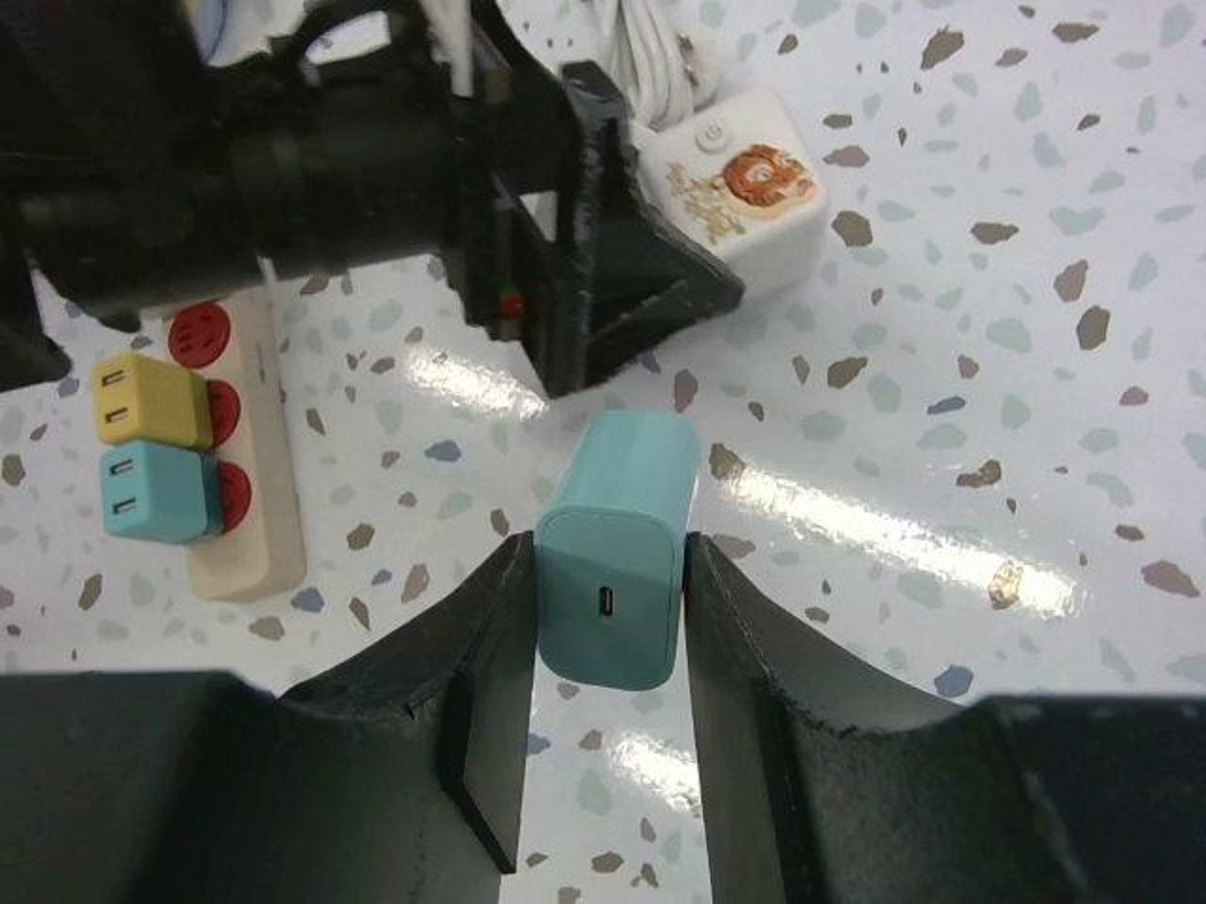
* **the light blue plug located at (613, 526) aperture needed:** 2.6 cm
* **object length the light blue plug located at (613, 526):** 5.6 cm
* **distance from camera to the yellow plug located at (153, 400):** 33.6 cm
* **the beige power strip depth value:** 38.1 cm
